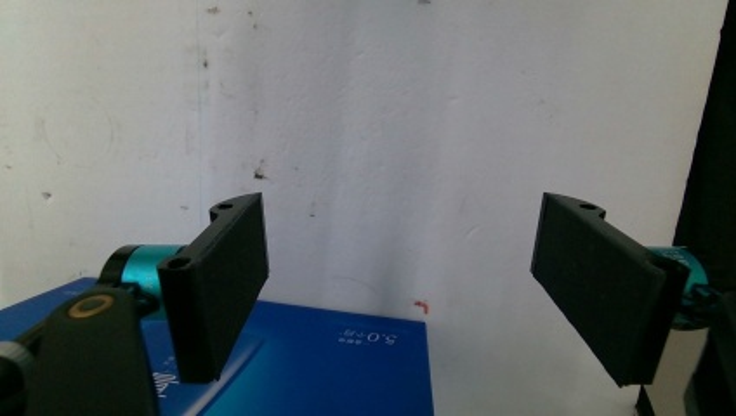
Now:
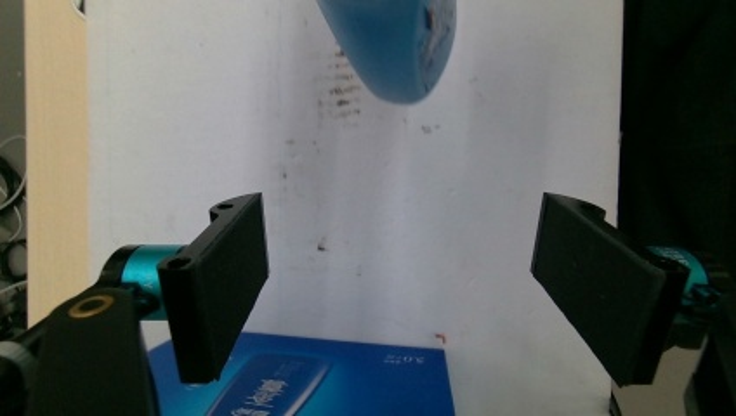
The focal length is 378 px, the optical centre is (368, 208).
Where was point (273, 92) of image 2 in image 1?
out of view
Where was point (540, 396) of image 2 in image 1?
[547, 385]
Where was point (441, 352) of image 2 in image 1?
[421, 325]
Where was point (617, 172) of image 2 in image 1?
[707, 81]
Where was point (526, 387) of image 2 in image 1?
[530, 373]
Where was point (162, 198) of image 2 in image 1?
[24, 91]
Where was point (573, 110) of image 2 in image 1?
out of view
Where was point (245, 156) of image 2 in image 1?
[146, 31]
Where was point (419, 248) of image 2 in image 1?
[400, 182]
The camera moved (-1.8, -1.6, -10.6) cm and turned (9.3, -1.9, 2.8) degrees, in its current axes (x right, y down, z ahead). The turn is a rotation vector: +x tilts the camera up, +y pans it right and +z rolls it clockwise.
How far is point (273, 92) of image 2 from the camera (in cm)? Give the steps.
In image 1: out of view, so can't triangulate
Estimated depth ≈ 35.4 cm
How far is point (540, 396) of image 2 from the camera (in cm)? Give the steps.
In image 1: (547, 385)
Lens distortion: small
With the camera's turn undone = (547, 385) rotated by (-9.3, 1.9, -2.8) degrees = (592, 460)
Shift in y = 460 - 396 = 64 px
Pixels from centre = 460 - 208 = 252 px
Depth = (focal length · move down - pixels from centre · move ahead) / shift = (378 · (-1.6) - 252 · (-10.6)) / 64 = (-604.8 - (-2671.2)) / 64 = 2066.4 / 64 = 32.3 cm
